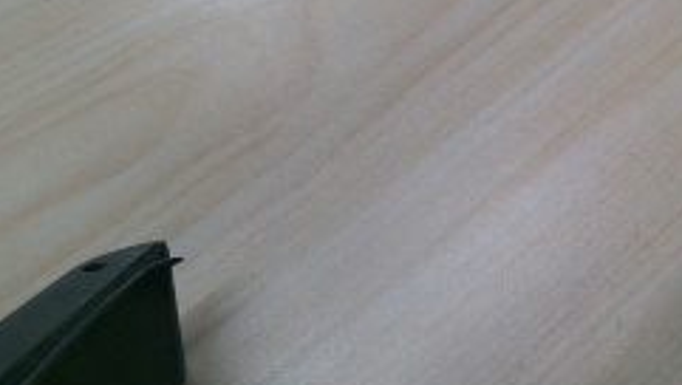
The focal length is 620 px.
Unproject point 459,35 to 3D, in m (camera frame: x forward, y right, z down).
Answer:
(0.131, 0.026, -0.034)

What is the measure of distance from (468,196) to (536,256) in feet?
0.06

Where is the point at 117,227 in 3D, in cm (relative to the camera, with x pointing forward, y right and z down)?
(11.8, -4.0, 0.7)

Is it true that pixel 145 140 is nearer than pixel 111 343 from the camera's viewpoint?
No

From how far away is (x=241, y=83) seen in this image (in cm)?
13.1

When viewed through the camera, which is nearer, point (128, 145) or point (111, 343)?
point (111, 343)

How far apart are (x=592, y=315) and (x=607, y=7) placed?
7.1cm

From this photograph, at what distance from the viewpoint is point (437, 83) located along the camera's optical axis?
0.13 meters

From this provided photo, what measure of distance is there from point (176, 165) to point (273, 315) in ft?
0.12

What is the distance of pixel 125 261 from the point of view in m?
0.08

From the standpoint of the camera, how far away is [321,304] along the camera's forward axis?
0.11 meters

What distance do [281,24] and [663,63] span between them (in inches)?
3.22

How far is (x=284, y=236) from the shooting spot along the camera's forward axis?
0.371 feet

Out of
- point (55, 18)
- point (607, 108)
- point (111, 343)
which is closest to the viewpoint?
point (111, 343)

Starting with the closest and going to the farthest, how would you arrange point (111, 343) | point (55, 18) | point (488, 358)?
point (111, 343)
point (488, 358)
point (55, 18)

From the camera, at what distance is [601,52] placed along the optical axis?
12.6 centimetres

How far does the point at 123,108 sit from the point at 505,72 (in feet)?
0.26

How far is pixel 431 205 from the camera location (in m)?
0.11

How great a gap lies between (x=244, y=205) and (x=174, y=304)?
0.106ft

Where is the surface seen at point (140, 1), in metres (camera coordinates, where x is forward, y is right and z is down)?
(0.145, -0.044, -0.042)

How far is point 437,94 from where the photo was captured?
0.409 feet

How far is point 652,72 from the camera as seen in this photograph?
12.2 centimetres

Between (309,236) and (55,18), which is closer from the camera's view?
(309,236)
